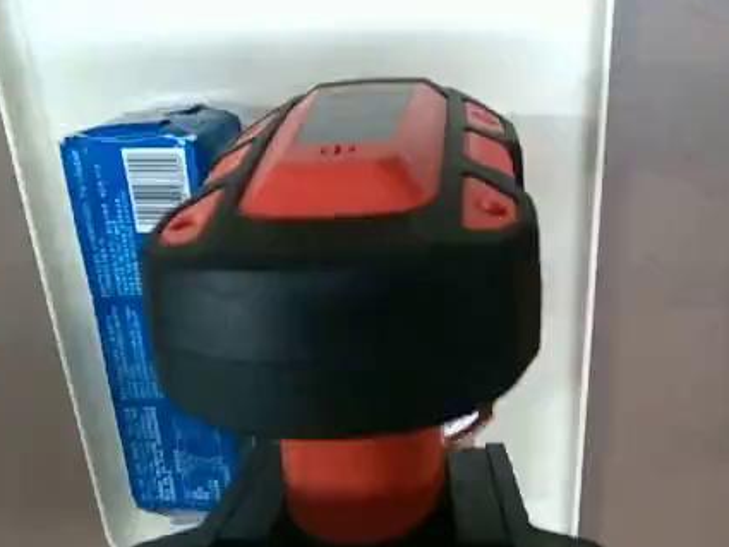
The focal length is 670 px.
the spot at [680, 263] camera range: 292 mm
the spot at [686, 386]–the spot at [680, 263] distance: 66 mm
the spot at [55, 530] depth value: 409 mm
